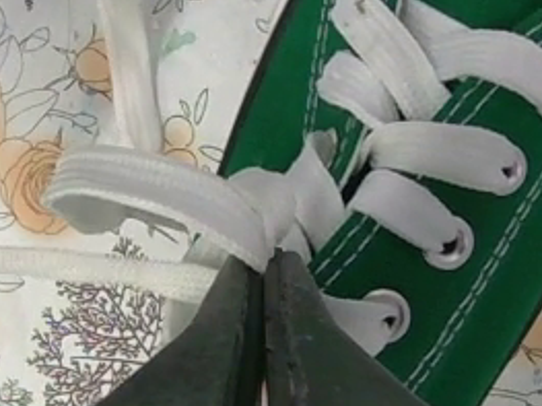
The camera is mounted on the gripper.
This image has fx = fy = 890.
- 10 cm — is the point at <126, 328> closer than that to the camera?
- nope
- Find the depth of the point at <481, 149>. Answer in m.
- 0.16 m or so.
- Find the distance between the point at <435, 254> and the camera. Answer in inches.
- Close to 6 in.
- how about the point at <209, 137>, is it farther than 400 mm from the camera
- nope
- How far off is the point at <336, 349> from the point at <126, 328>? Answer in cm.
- That's roughly 16 cm.
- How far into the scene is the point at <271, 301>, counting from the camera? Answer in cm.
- It's about 12 cm away.
